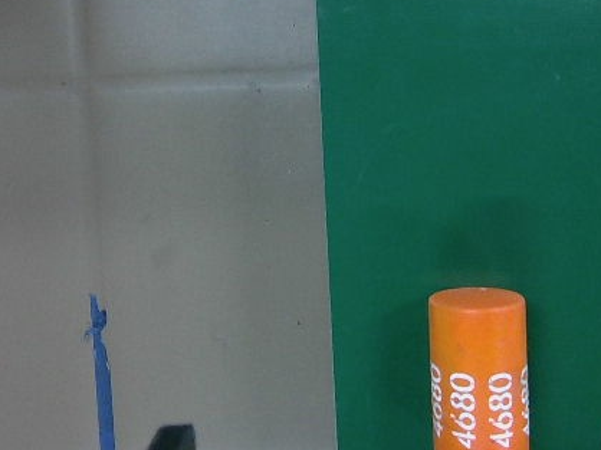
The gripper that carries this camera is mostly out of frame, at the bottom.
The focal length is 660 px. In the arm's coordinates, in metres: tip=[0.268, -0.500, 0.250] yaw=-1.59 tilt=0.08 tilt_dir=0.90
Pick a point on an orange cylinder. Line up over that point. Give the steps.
Orange cylinder: at (479, 370)
Spot straight below the gripper: (393, 295)
Gap right in the picture ≈ 0.040 m
Gap up in the picture ≈ -0.028 m
Picture right, in the arm's axes = (cos(yaw), sin(yaw)) = (cos(-1.59), sin(-1.59)) = (-0.019, -1.000)
Picture up, in the arm's axes = (-sin(yaw), cos(yaw)) = (1.000, -0.019)
Move = gap right × picture right + gap up × picture up = 0.040 × (-0.019, -1.000) + (-0.028) × (1.000, -0.019) = (-0.029, -0.039) m
Target = tip + move = (0.268, -0.500) + (-0.029, -0.039) = (0.239, -0.539) m
Distance to move = √((-0.029)² + (-0.039)²) = 0.049 m
Lined up already (within 0.02 m)? 0.049 ≥ 0.02, so no
